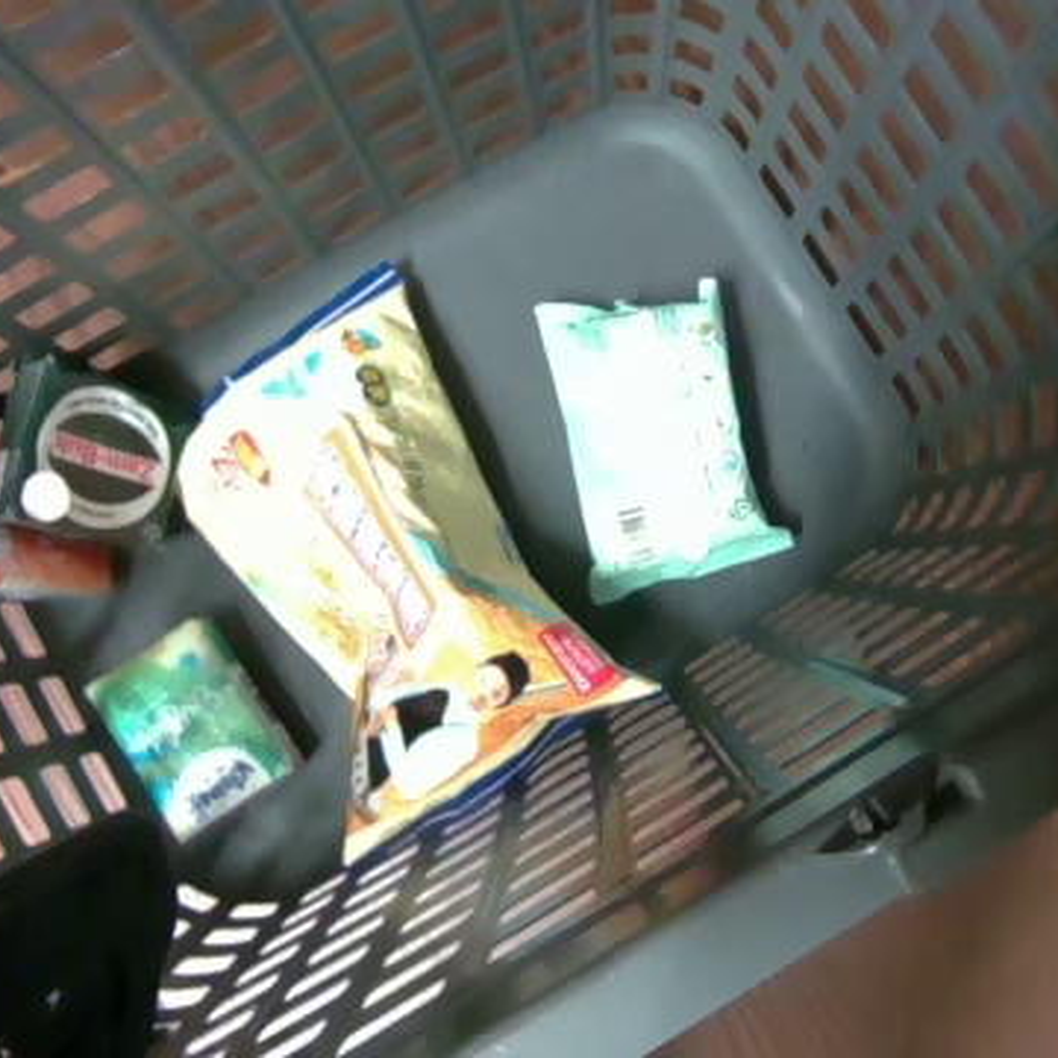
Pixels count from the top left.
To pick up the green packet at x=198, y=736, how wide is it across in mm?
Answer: About 53 mm.
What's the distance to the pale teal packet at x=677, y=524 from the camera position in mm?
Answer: About 384 mm.
